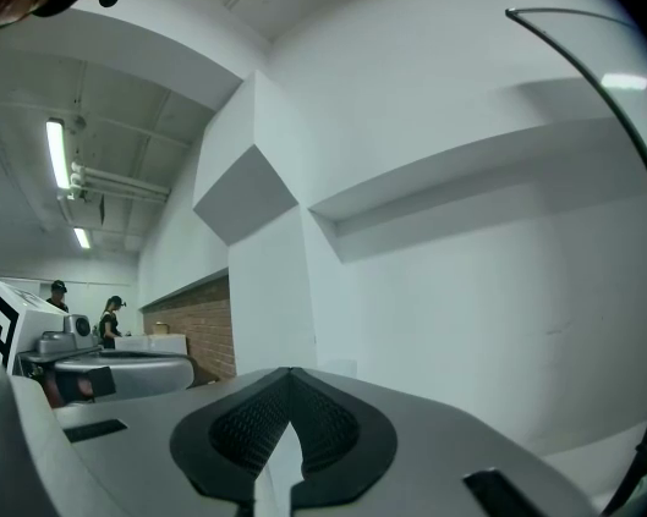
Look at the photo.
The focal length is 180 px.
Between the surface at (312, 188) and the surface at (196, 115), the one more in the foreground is the surface at (312, 188).
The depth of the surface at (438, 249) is 47.1 centimeters.
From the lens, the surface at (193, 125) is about 148.1 centimeters away.
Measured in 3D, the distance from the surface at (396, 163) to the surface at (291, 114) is 50.2 centimeters.
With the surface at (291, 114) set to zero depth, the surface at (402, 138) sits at -22.8 centimeters.
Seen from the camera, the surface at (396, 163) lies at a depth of 40.5 centimeters.
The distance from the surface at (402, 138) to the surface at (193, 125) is 222.6 centimeters.
